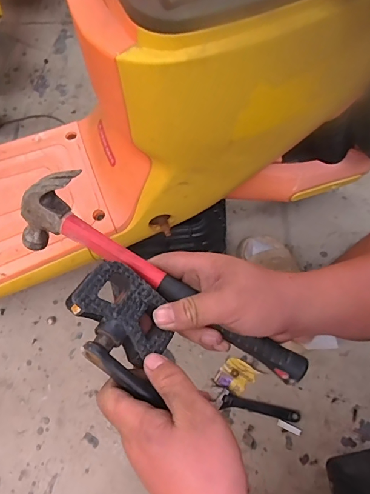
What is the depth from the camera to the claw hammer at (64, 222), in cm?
32.5
